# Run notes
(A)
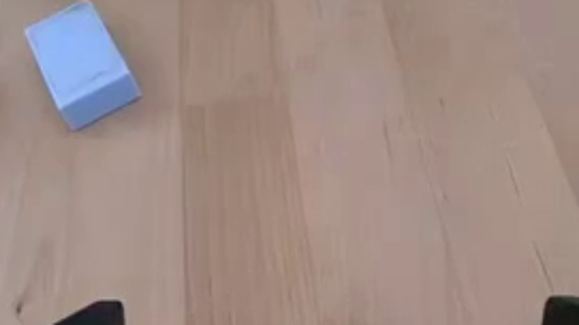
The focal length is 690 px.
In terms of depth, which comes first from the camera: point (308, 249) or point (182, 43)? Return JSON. {"value": "point (308, 249)"}
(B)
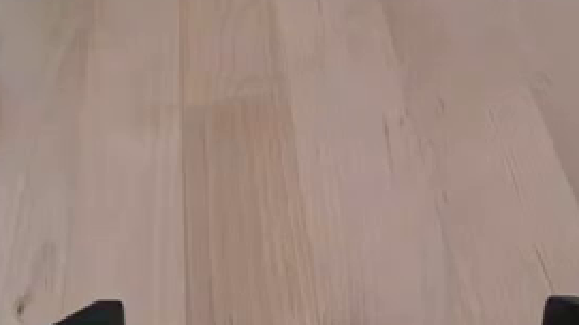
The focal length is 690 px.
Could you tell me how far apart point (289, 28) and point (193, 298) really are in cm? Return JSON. {"value_cm": 13.7}
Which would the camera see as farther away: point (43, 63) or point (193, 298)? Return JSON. {"value": "point (43, 63)"}
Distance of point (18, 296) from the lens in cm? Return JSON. {"value_cm": 25.9}
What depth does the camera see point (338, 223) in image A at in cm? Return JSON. {"value_cm": 25.3}
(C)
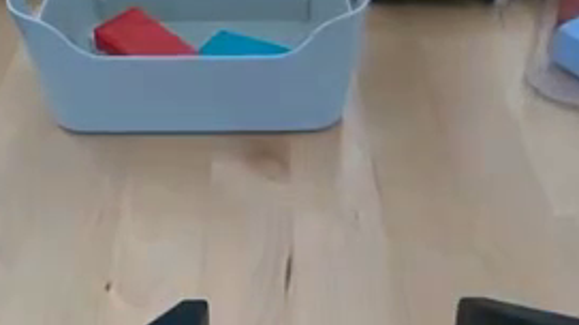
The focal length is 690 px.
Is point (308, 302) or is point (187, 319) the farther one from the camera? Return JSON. {"value": "point (308, 302)"}
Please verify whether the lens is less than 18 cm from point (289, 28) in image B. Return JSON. {"value": false}
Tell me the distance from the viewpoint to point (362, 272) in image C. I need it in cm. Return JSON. {"value_cm": 34.5}
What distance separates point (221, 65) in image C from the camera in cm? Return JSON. {"value_cm": 37.9}
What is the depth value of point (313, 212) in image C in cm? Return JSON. {"value_cm": 37.5}
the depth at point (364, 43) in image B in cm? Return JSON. {"value_cm": 30.7}
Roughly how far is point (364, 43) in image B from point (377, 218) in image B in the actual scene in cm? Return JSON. {"value_cm": 9.0}
